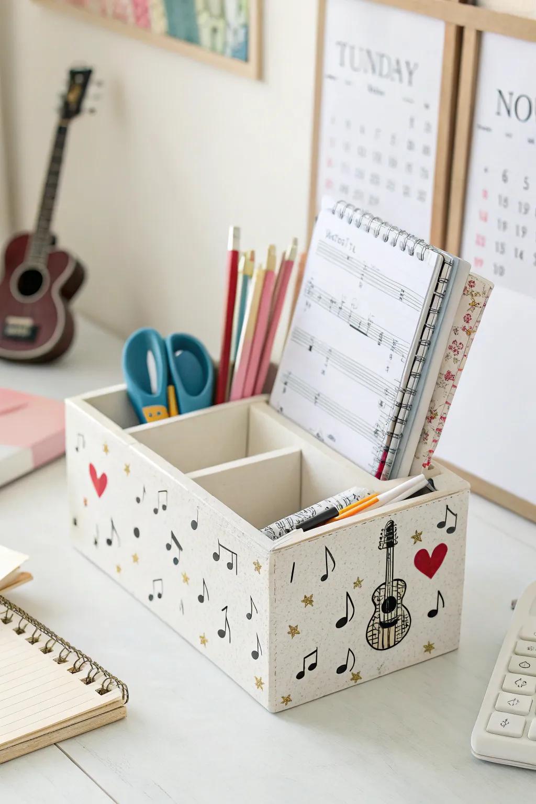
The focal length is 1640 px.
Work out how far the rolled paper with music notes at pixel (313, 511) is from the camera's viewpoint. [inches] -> Looks like 36.5 in.
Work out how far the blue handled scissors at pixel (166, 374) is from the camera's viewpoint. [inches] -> Looks like 41.6 in.
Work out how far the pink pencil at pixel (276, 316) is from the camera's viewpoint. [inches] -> Looks like 40.9 in.
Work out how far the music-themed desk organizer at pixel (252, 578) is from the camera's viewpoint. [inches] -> Looks like 35.0 in.
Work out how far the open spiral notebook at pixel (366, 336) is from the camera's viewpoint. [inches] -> Looks like 38.2 in.
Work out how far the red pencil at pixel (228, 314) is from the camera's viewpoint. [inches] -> Looks like 41.0 in.
